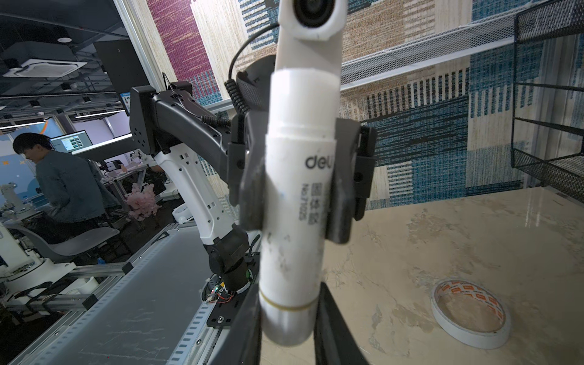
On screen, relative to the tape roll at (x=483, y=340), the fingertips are higher.
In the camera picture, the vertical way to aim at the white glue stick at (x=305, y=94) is up.
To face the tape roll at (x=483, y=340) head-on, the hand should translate 10.3 inches right and 8.4 inches down.
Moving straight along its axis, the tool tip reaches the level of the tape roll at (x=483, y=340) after 3.5 inches.
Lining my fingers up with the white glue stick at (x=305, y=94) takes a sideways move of 0.2 inches right.
